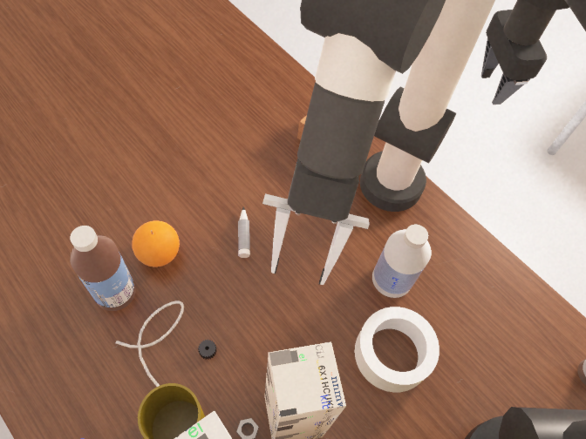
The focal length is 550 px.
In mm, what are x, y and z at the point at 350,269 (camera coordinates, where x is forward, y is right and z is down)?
(875, 91, 79)

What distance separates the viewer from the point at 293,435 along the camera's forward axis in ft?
2.215

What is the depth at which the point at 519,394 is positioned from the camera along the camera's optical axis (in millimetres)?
797

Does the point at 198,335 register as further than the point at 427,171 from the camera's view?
No

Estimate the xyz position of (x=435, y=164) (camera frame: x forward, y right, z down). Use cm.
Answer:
(175.4, 44.7, -17.4)

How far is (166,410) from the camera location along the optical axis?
2.460 ft

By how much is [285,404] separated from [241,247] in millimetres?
347

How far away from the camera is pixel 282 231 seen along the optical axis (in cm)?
52.4

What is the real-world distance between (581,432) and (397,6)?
1.404 ft

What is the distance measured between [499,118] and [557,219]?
1.299ft

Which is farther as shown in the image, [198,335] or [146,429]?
[198,335]

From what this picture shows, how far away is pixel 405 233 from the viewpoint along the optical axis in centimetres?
74.8

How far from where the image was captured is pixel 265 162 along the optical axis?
965 millimetres

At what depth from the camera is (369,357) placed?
76.0 centimetres

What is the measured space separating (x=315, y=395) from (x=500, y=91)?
52.7 cm

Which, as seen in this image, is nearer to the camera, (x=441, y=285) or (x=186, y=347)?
(x=186, y=347)

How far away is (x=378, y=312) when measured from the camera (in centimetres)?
79.2
